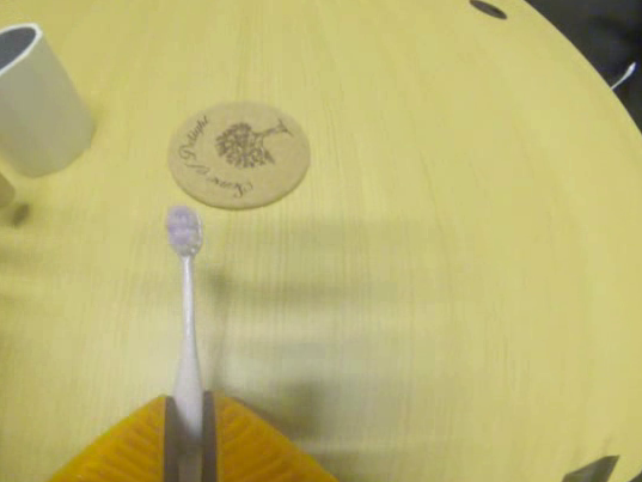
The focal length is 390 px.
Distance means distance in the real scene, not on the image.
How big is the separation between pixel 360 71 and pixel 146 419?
1.024ft

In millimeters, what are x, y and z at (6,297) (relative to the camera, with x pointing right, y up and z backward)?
(-184, -40, -169)

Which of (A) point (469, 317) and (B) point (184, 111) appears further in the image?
(B) point (184, 111)

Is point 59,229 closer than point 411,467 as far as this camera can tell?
No

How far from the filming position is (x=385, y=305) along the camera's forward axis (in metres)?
0.21

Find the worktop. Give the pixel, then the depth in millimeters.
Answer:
(438, 258), 227 millimeters

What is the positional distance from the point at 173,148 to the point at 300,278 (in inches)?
4.93

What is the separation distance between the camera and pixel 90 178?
21.4cm

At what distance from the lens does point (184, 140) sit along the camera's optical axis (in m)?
0.23

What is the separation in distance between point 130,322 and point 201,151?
0.13 meters

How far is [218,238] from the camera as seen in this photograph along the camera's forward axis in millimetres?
211

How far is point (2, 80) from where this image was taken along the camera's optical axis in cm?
13.0

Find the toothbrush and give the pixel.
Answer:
[185, 306]

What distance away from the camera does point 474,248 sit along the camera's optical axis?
23.5 centimetres

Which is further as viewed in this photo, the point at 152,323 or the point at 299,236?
the point at 299,236

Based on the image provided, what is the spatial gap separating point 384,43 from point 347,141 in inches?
6.22

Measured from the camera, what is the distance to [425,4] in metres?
0.38

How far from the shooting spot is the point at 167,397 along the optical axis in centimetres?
13.2

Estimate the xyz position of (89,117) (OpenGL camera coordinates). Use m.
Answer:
(-0.156, 0.103, -0.221)
